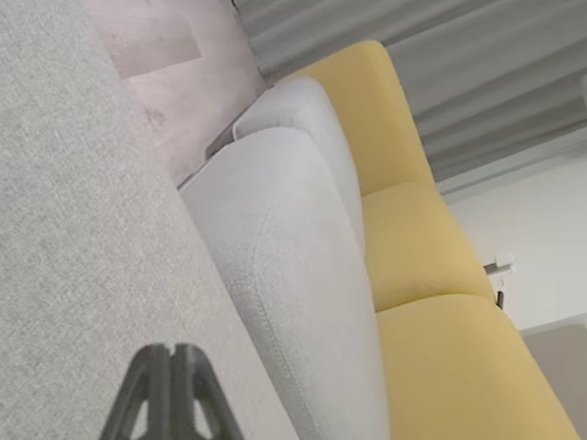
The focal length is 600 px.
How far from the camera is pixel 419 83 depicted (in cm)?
370.0

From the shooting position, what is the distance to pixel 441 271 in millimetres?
1864

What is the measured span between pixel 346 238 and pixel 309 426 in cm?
70.9

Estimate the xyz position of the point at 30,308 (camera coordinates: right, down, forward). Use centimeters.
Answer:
(-8.8, 2.9, 18.7)

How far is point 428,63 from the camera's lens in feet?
12.039

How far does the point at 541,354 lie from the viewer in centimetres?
189.0

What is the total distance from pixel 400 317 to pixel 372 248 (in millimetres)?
555

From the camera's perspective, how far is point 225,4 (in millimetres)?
3296

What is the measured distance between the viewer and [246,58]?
3.320 metres

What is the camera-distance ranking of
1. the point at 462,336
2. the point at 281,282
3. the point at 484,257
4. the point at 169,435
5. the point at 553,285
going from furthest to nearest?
1. the point at 484,257
2. the point at 553,285
3. the point at 462,336
4. the point at 281,282
5. the point at 169,435

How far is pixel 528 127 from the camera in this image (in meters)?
3.751

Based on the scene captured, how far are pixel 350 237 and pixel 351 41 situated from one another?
7.866 ft

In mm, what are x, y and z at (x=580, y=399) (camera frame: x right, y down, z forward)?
(735, 470, 1647)

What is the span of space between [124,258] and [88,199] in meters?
0.031

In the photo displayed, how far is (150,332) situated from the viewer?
261 millimetres

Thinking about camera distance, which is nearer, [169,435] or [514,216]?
[169,435]

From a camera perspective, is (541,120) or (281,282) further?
(541,120)

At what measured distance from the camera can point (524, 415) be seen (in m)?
1.180

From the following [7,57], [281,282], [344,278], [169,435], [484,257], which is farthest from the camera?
[484,257]

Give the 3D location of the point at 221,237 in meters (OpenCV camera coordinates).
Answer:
(-0.090, 0.022, 0.750)

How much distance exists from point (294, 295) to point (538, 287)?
1733 mm

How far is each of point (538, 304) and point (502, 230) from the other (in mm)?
730

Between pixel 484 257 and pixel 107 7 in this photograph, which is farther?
pixel 484 257
